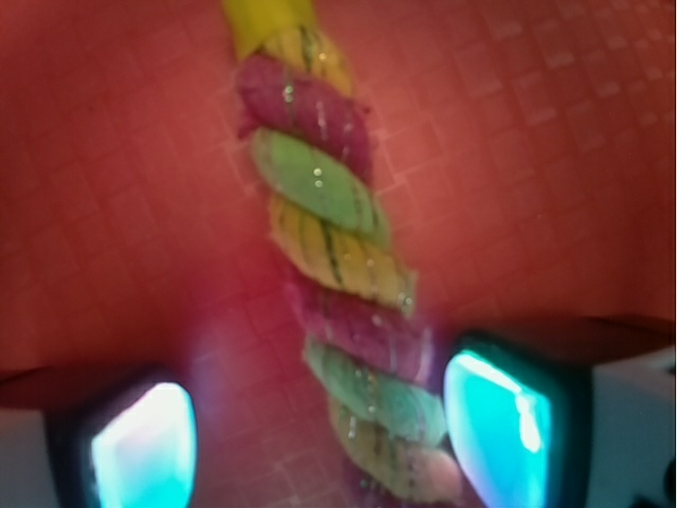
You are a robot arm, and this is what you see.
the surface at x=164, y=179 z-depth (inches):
3
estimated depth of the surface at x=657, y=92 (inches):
3
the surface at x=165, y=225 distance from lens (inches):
3
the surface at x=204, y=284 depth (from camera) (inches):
3
